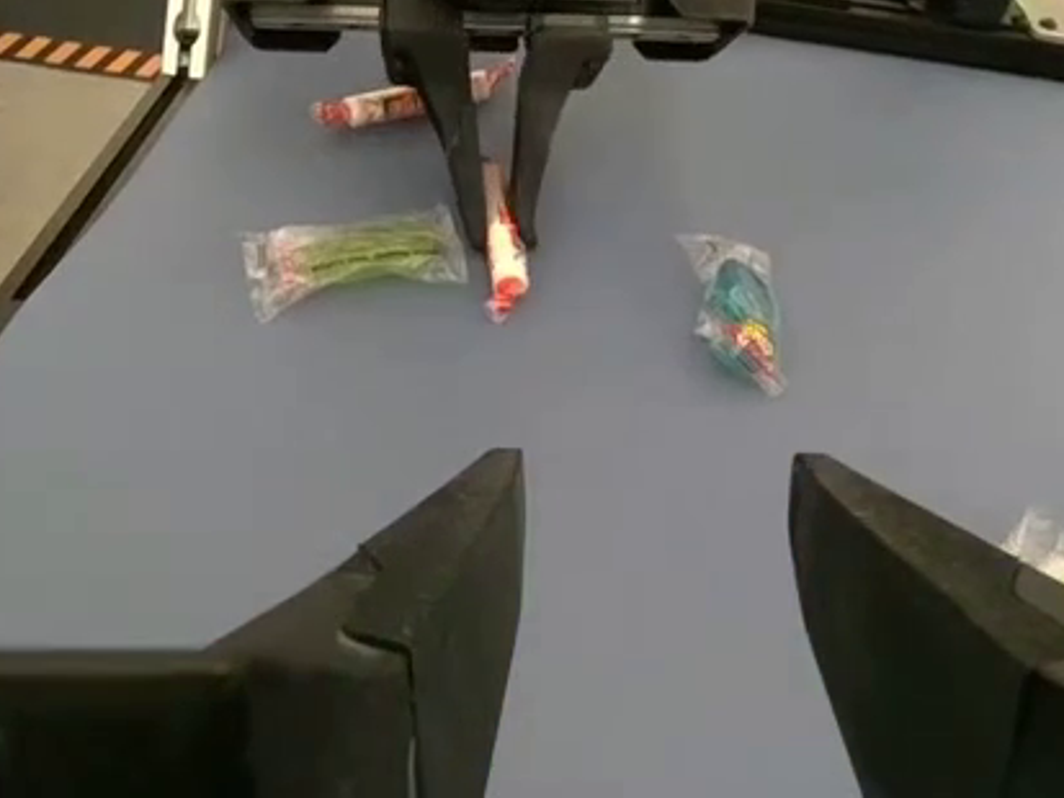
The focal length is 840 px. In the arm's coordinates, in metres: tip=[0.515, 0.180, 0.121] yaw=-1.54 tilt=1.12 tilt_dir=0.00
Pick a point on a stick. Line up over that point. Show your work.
Stick: pixel (506, 258)
Spot straight below the gripper: (606, 768)
Error right in the picture ≈ -0.034 m
Error up in the picture ≈ 0.156 m
Picture right, in the arm's axes = (cos(yaw), sin(yaw)) = (cos(-1.54), sin(-1.54)) = (0.031, -1.000)
Picture up, in the arm's axes = (-sin(yaw), cos(yaw)) = (1.000, 0.031)
Move = error right × picture right + error up × picture up = -0.034 × (0.031, -1.000) + 0.156 × (1.000, 0.031) = (0.155, 0.039) m
Target = tip + move = (0.515, 0.180) + (0.155, 0.039) = (0.670, 0.219) m
Distance to move = √(0.155² + 0.039²) = 0.160 m
Lined up already (within 0.02 m)? 0.160 ≥ 0.02, so no
